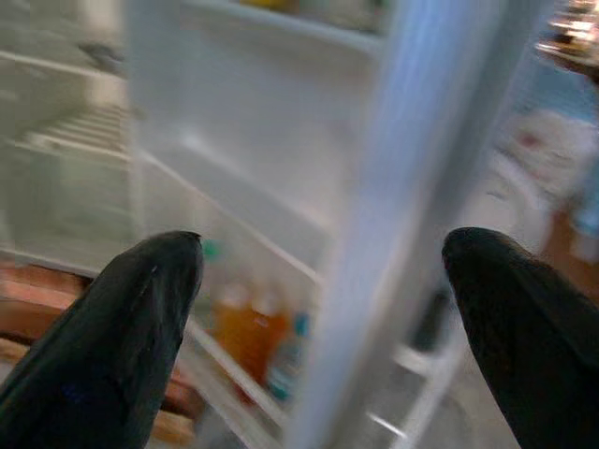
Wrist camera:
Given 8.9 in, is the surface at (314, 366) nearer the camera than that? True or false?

false

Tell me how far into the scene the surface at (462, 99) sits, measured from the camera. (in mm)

It's 241 mm away.

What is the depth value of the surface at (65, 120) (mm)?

Around 819 mm.

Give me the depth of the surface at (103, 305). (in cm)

6.4 cm, roughly.

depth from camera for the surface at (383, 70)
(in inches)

About 8.6 in.

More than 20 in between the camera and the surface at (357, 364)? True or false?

false

